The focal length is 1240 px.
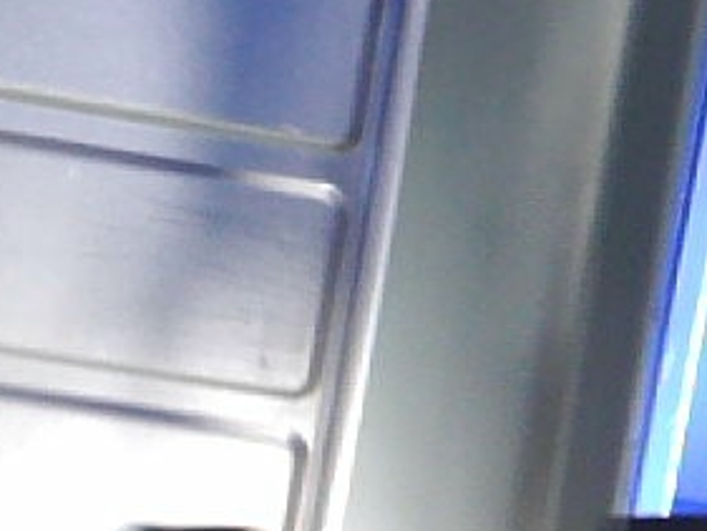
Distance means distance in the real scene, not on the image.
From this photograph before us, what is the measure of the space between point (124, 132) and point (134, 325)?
0.028 metres

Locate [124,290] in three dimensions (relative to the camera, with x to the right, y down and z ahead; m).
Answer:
(-0.033, 0.004, 0.184)

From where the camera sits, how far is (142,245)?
0.604 ft

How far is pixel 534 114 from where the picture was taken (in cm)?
18.8

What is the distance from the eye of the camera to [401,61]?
0.185 m

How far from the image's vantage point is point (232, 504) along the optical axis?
0.622 ft

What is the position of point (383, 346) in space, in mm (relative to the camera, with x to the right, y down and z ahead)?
(5, 12, 189)

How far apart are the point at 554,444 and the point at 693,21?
2.66 inches

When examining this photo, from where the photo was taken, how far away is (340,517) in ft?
0.630

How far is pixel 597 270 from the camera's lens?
0.189 meters

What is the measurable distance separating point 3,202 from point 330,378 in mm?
54

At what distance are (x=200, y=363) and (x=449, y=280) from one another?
3.9 centimetres

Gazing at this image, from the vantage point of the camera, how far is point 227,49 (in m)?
0.183

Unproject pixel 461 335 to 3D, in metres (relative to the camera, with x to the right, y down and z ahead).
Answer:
(0.017, 0.011, 0.191)

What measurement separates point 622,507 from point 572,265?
37 mm

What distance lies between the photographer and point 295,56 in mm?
184

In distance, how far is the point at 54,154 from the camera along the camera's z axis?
0.608 ft

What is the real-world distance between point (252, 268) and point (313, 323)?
0.012 metres
